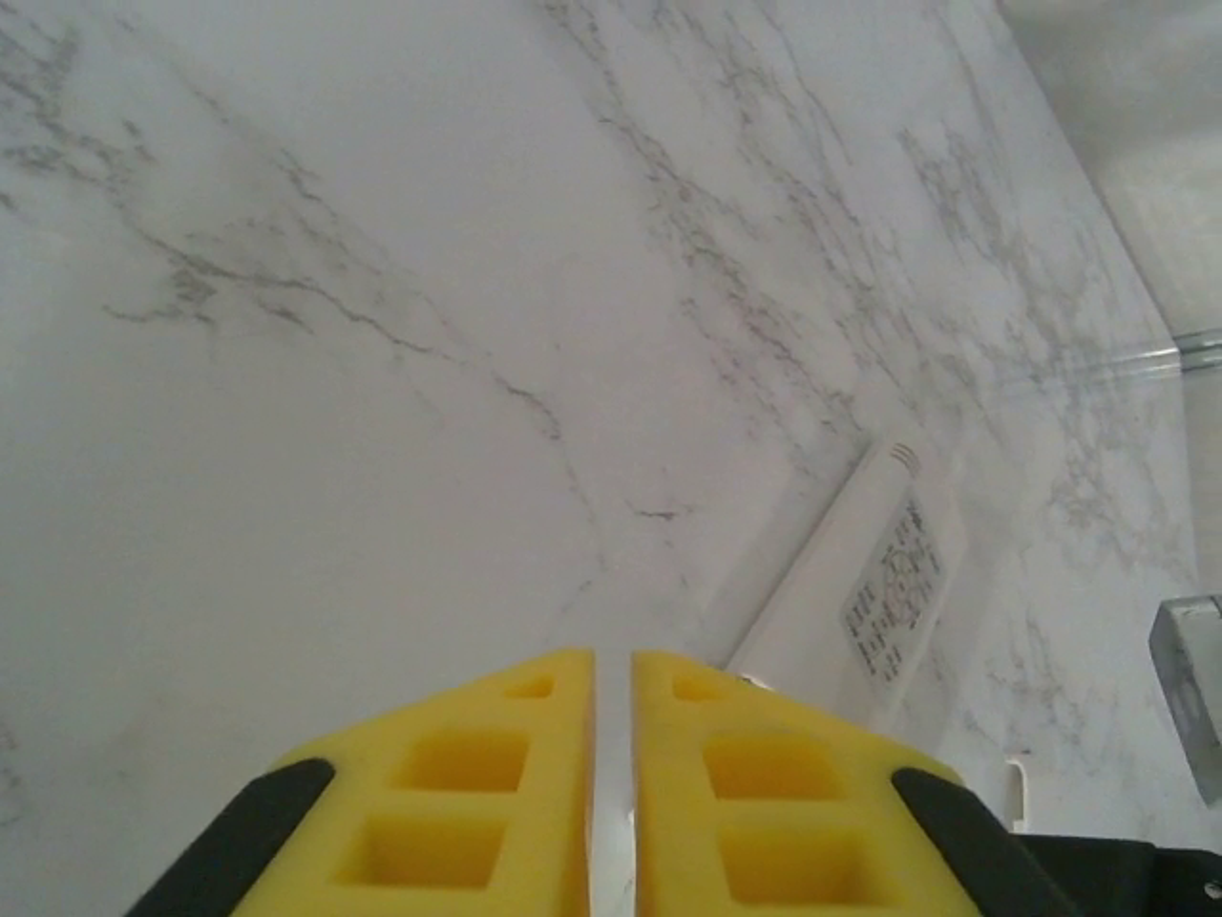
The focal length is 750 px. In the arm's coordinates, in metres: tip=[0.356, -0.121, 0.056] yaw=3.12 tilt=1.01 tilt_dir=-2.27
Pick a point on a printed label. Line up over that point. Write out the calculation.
Printed label: at (883, 602)
Going straight down, the gripper lands at: (421, 665)
Error right in the image ~ 0.153 m
Error up in the image ~ 0.013 m
Image right, in the arm's axes = (cos(yaw), sin(yaw)) = (cos(3.12), sin(3.12)) = (-1.000, 0.022)
Image up, in the arm's axes = (-sin(yaw), cos(yaw)) = (-0.022, -1.000)
Move = error right * image right + error up * image up = 0.153 * (-1.000, 0.022) + 0.013 * (-0.022, -1.000) = (-0.153, -0.010) m
New position = tip + move = (0.356, -0.121) + (-0.153, -0.010) = (0.203, -0.131) m
Distance to move = sqrt((-0.153)**2 + (-0.010)**2) = 0.153 m
Already lined up (within 0.02 m)? 0.153 >= 0.02, so no
